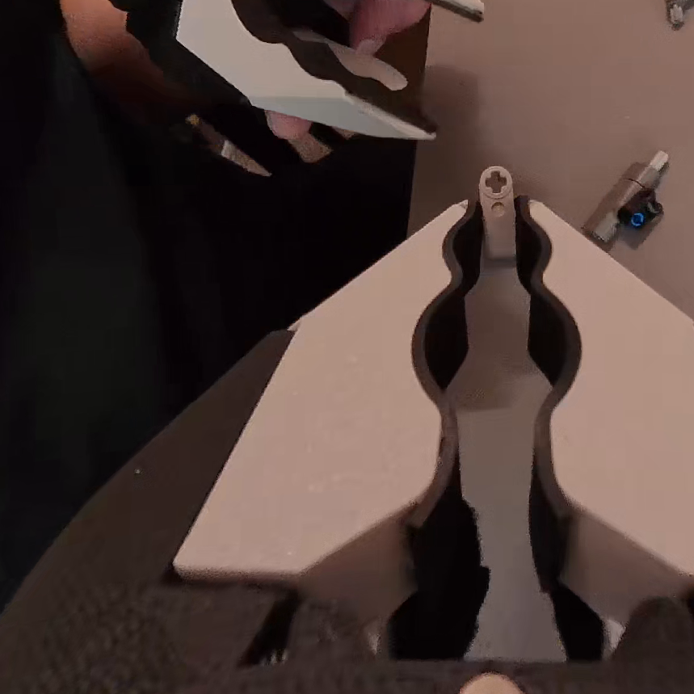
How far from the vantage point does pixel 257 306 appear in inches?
11.91

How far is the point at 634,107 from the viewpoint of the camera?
0.23m

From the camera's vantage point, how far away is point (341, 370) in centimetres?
9.1

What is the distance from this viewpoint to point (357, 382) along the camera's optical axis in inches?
3.47

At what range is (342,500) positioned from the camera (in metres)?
0.07

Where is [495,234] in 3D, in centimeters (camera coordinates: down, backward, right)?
(-2.6, -14.0, 3.4)

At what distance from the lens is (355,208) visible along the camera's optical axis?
336 millimetres

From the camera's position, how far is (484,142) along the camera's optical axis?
0.28 m

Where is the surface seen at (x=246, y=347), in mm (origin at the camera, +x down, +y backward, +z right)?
(-3, -292, -37)

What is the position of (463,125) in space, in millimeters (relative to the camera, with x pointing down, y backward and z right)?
(-108, -298, 57)

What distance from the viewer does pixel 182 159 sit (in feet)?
1.02

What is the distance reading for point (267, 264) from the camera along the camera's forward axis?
1.034 feet
